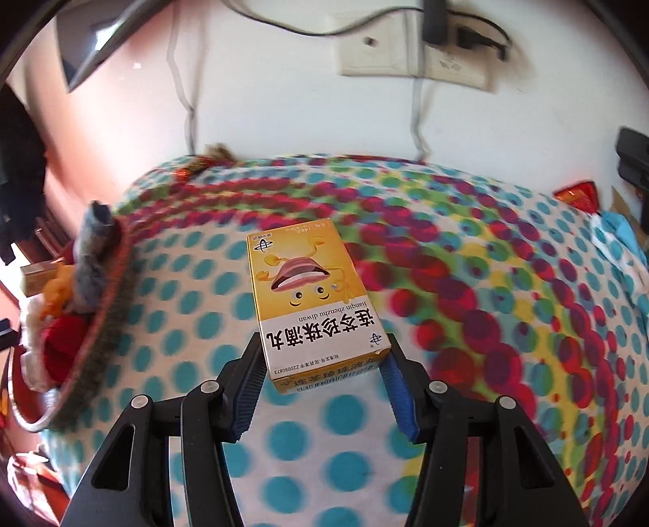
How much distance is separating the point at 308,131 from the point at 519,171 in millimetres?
289

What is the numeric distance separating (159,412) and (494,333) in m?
0.19

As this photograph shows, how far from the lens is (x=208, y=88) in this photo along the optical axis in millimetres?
270

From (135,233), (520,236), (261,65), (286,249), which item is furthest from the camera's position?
(135,233)

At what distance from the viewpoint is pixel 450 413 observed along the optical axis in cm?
6.2

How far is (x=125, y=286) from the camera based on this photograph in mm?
185

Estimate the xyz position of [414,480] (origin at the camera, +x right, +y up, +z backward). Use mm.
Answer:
(48, -108, -92)

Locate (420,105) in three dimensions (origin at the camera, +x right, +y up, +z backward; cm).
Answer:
(11.1, 19.7, -22.3)

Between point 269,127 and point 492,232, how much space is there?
0.31 m

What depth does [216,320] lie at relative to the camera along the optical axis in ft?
0.57

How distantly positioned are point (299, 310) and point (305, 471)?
9.1cm

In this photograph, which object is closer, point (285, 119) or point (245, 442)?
point (245, 442)

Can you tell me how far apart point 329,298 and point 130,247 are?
227 millimetres

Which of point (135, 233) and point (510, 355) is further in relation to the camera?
point (135, 233)

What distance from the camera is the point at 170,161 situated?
1.237 ft

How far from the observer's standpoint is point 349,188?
26.1cm

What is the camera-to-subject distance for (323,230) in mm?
135

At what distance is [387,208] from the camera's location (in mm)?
230

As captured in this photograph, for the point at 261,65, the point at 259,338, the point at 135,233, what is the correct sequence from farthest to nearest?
the point at 135,233 > the point at 261,65 > the point at 259,338

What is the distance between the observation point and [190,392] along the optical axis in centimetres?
7.0

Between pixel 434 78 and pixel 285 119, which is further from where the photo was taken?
pixel 285 119

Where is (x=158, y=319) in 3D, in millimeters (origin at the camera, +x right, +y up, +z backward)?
(-144, -38, -181)

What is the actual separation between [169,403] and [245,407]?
0.03 metres
